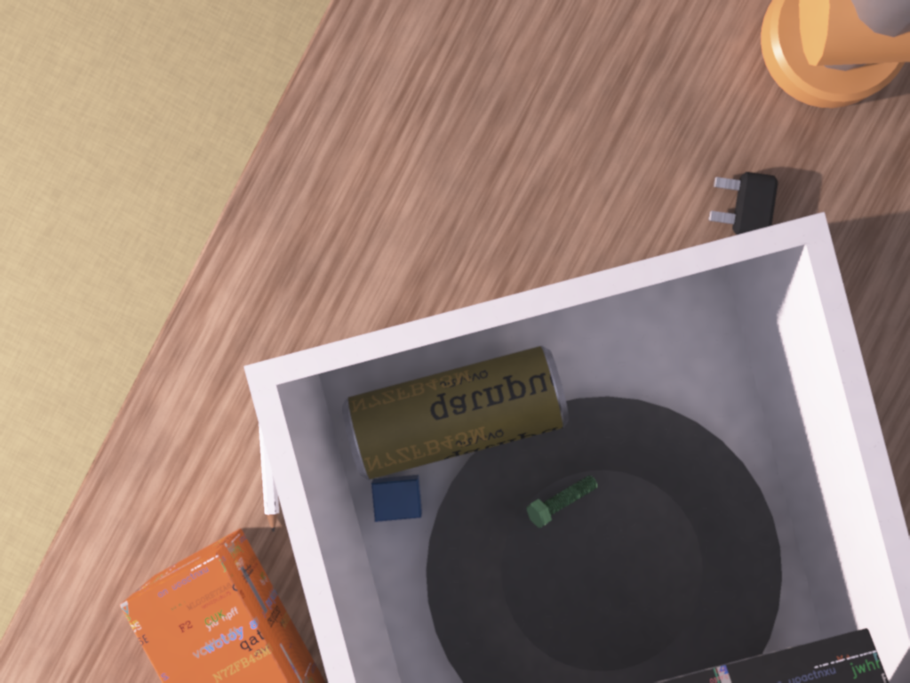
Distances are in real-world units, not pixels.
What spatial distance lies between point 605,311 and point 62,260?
1.127 m

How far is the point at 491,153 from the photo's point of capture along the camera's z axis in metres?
0.932

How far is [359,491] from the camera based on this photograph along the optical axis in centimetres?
93.3

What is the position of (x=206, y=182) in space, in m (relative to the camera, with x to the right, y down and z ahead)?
(-0.325, -0.208, 1.871)

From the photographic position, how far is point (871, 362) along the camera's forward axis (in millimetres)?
935

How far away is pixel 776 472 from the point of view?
36.73 inches

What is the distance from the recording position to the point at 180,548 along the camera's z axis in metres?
0.936

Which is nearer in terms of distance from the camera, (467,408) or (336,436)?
(467,408)

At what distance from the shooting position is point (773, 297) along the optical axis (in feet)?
2.674

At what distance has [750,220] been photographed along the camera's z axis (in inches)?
36.12

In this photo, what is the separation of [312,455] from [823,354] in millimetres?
279

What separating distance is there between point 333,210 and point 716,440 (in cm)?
28.9

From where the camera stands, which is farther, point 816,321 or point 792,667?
point 816,321

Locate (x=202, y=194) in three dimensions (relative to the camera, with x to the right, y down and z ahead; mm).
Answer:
(-331, -193, 1871)

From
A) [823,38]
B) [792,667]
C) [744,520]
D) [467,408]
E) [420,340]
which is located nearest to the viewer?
[792,667]

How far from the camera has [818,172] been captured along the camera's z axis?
93.3cm

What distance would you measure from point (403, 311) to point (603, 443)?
0.156 m

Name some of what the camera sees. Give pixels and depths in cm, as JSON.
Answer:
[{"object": "bolt", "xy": [559, 501], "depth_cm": 90.7}, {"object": "block", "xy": [396, 498], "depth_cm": 90.6}]
